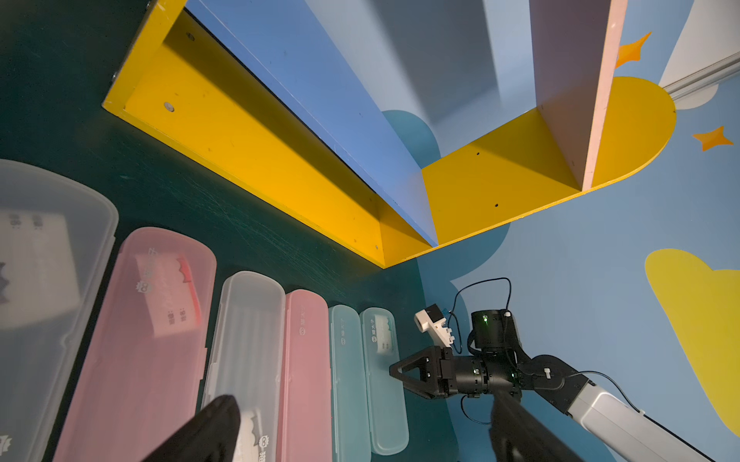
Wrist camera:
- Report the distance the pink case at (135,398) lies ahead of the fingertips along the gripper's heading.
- Around 0.062 m
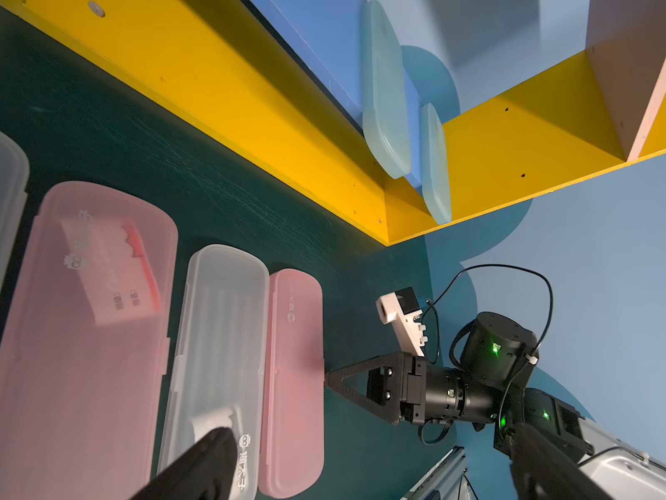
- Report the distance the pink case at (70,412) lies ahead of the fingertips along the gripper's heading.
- Around 0.049 m
